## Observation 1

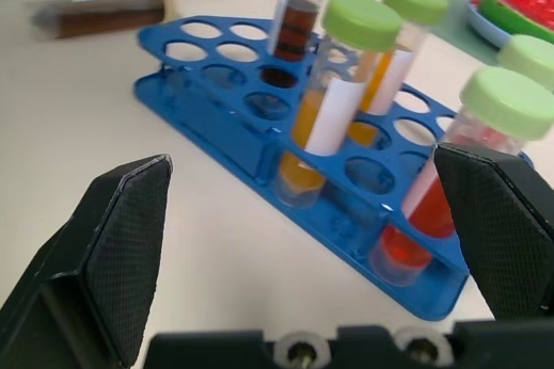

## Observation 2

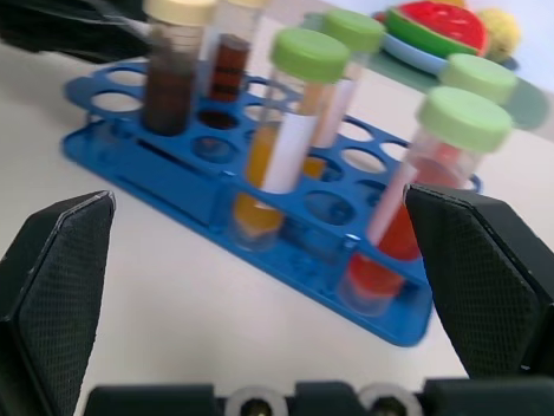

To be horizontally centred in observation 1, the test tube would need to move left.
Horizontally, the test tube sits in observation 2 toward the left.
